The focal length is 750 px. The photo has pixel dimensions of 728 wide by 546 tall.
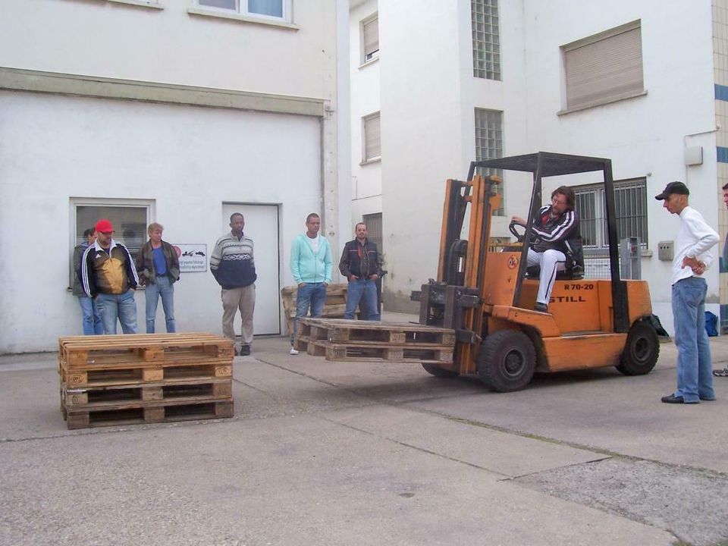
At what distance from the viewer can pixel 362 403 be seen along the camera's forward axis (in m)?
7.27

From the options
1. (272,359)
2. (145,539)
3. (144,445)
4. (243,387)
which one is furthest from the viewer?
(272,359)

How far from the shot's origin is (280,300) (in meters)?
12.0

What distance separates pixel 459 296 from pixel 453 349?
0.54 metres

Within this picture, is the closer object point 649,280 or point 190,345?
point 190,345

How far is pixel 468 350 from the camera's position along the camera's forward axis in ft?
24.9

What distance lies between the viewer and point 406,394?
7.66m

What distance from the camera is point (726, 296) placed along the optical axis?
13.1 m

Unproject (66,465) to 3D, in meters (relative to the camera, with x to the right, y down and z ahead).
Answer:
(-1.99, 1.29, 4.99)

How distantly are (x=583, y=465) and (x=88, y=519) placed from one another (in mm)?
3095

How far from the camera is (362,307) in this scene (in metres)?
10.3

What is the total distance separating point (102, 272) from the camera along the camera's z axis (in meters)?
8.89

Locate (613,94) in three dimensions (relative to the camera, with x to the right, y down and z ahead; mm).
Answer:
(4893, -3497, 14648)

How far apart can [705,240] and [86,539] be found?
5.67m

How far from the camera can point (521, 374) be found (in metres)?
7.70

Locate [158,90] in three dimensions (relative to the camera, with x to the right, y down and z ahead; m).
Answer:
(-3.00, -2.66, 10.89)

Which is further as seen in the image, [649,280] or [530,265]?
[649,280]

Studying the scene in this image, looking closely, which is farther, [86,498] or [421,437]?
[421,437]

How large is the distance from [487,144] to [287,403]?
10.5 metres

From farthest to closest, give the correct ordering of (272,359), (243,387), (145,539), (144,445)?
(272,359) > (243,387) > (144,445) > (145,539)

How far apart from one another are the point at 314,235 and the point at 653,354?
4.55 meters

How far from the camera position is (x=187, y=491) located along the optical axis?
4.48 metres

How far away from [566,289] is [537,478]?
375 centimetres
